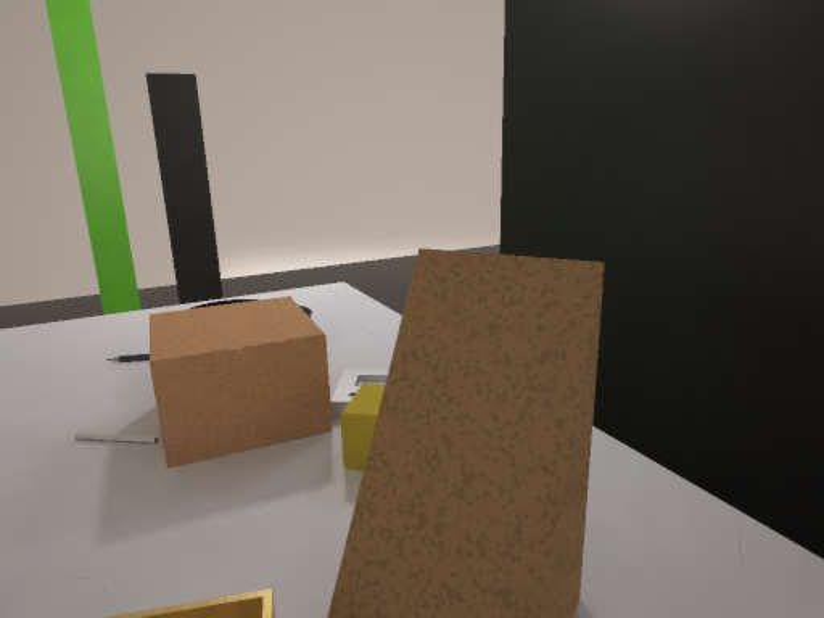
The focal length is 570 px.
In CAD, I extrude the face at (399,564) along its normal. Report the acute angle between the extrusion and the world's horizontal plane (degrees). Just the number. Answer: 32
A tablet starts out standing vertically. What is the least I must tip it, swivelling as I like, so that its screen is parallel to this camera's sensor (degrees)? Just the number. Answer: 17
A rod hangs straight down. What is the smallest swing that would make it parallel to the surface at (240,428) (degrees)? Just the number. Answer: 0
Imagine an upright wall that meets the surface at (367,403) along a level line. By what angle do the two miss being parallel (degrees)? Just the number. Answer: 90
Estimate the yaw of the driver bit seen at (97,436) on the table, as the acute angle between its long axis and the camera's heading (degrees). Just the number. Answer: 81
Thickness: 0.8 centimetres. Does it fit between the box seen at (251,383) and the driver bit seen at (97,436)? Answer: no
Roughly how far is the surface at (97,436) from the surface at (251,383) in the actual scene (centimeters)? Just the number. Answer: 14.7
